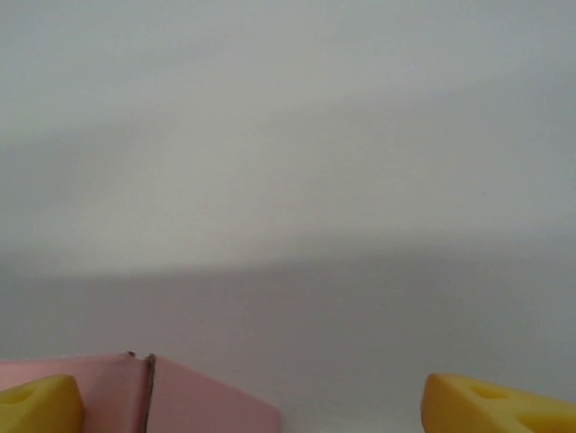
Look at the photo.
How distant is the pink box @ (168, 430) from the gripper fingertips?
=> That's about 0.022 m.
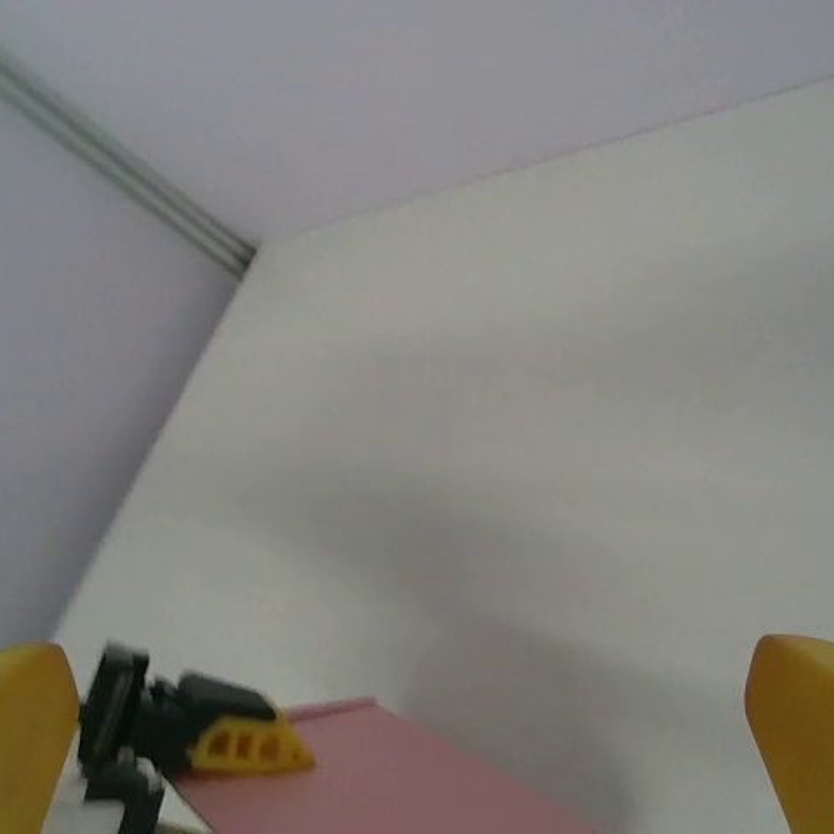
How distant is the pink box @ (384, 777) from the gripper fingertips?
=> That's about 0.226 m.
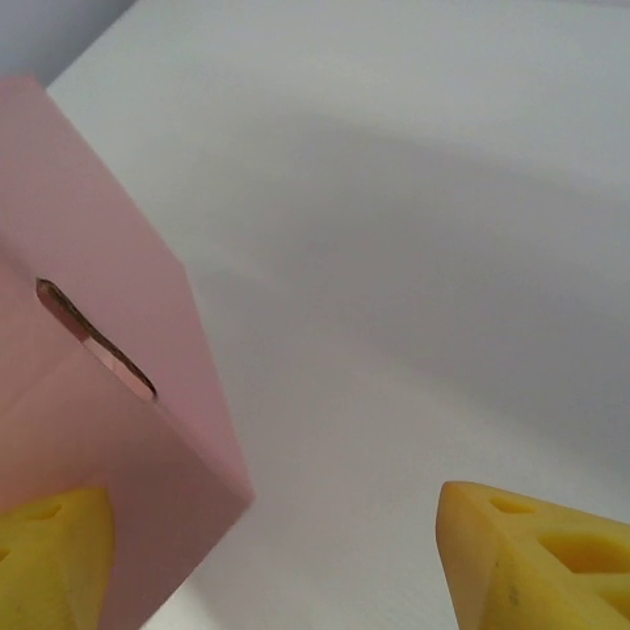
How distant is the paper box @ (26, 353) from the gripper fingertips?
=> That's about 0.051 m.
